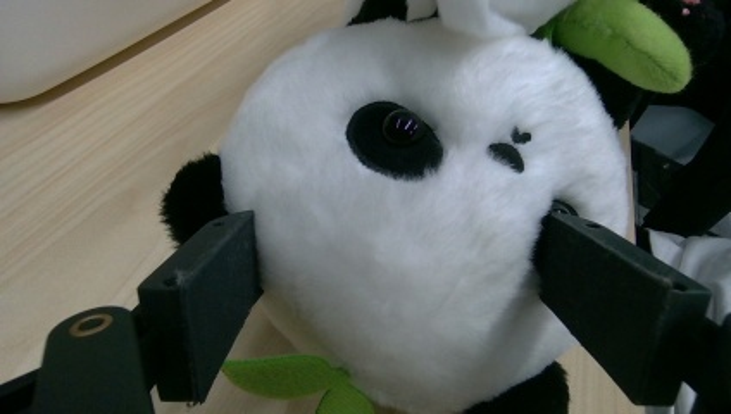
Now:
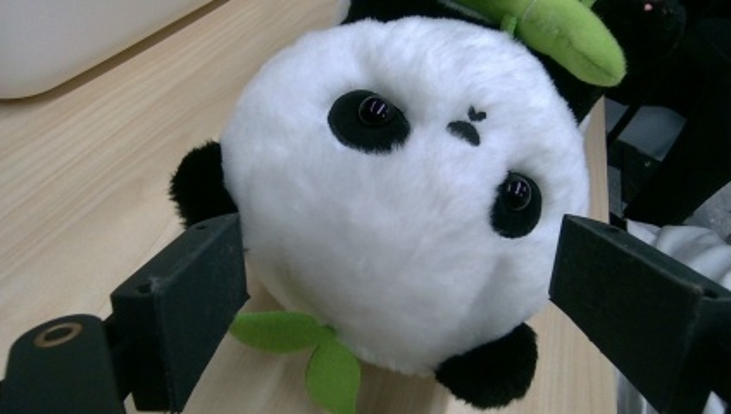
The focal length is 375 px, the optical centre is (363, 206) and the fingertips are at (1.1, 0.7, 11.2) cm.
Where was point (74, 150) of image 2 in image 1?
[65, 158]
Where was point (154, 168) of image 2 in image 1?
[147, 178]
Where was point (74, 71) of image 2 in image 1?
[68, 74]
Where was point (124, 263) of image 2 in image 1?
[111, 282]
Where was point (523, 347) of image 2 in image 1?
[554, 389]
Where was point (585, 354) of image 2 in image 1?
[610, 388]
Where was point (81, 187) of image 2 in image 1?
[70, 198]
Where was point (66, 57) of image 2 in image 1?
[59, 60]
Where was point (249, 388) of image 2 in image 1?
out of view
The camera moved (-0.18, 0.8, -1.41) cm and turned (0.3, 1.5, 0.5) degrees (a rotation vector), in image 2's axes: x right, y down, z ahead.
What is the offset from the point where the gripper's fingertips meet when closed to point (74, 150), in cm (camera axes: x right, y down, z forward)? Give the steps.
In image 1: (65, 158)
Lens distortion: small
Corrected for the turn = (65, 158) rotated by (-0.3, -1.5, -0.5) degrees = (48, 162)
Parallax in x = 48 − 74 = -26 px
Pixels from centre = 48 − 363 = -315 px
Depth = (focal length × move right − pixels from centre × move ahead) / parallax = (375 × (-0.18) − (-315) × (-1.41)) / (-26) = (-67.5 − 444.15) / (-26) = -511.65 / (-26) = 19.7 cm
Right of the camera ≈ -15.4 cm
Down from the camera ≈ -3.0 cm
From the fingertips = (right, down, depth) − fingertips = (-15.4, -3.0, 19.7) − (1.1, 0.7, 11.2) = (-16.5, -3.7, 8.5) cm
Is that point where the fingertips would close? no
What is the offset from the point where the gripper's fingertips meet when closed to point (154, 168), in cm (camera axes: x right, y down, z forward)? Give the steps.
In image 1: (147, 178)
Lens distortion: small
Corrected for the turn = (147, 178) rotated by (-0.3, -1.5, -0.5) degrees = (134, 182)
Parallax in x = 134 − 154 = -20 px
Pixels from centre = 134 − 363 = -229 px
Depth = (focal length × move right − pixels from centre × move ahead) / parallax = (375 × (-0.18) − (-229) × (-1.41)) / (-20) = (-67.5 − 322.89) / (-20) = -390.39 / (-20) = 19.5 cm
Right of the camera = (x − centre x) × depth / focal length = (154 − 363) × 19.5 / 375 = -10.9 cm
Down from the camera = (y − centre y) × depth / focal length = (168 − 206) × 19.5 / 375 = -2.0 cm
From the fingertips = (right, down, depth) − fingertips = (-10.9, -2.0, 19.5) − (1.1, 0.7, 11.2) = (-12.0, -2.7, 8.3) cm
Is that point where the fingertips would close? no
